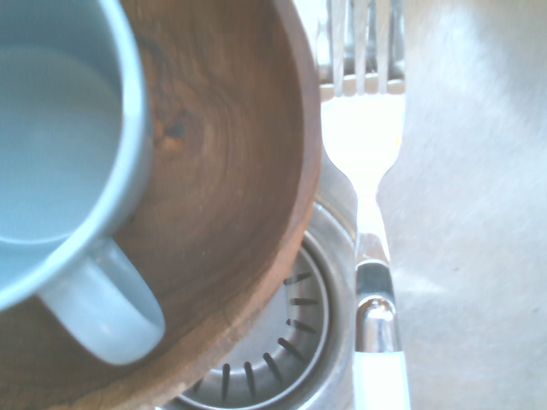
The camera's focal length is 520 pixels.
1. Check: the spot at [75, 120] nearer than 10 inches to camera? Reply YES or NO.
YES
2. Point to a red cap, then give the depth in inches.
This photo doesn't show any red cap.
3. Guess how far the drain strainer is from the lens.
I'd say 7.8 inches.
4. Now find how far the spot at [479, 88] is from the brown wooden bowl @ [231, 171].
approx 4.2 inches
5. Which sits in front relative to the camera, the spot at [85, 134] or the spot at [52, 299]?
the spot at [52, 299]
